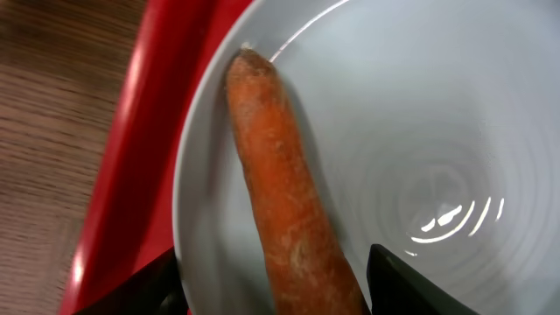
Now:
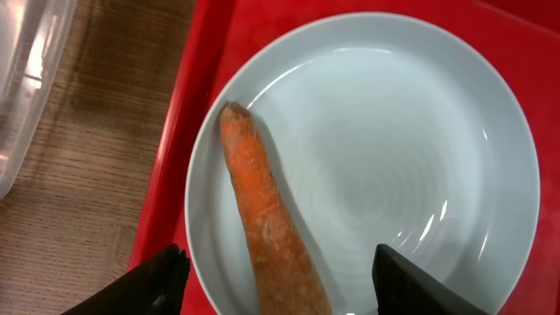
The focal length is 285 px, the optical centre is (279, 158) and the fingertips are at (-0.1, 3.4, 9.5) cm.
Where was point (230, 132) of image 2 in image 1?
[244, 97]
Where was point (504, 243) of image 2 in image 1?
out of view
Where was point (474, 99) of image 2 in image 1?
out of view
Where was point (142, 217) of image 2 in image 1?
[90, 211]
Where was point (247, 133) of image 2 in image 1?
[270, 100]
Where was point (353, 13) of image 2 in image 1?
out of view
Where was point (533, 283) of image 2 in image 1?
out of view
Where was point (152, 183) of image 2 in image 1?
[106, 159]
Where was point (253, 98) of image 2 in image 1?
[279, 47]
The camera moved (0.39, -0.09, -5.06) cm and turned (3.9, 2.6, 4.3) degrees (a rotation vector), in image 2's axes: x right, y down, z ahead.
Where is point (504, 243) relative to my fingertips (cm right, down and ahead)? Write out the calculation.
In image 1: out of view, so can't triangulate
Depth ≈ 16.1 cm
Right of the camera ≈ 12.9 cm
Down from the camera ≈ 4.9 cm
Offset = (right, down, depth) − fingertips = (12.9, 4.9, 16.1) − (-0.1, 3.4, 9.5) = (13.0, 1.5, 6.6) cm
Between the fingers? no
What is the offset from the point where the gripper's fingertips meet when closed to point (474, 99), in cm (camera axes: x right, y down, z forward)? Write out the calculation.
In image 1: out of view, so can't triangulate
Depth ≈ 16.4 cm
Right of the camera ≈ 11.4 cm
Down from the camera ≈ -3.5 cm
Offset = (right, down, depth) − fingertips = (11.4, -3.5, 16.4) − (-0.1, 3.4, 9.5) = (11.5, -6.9, 6.9) cm
Between the fingers? no
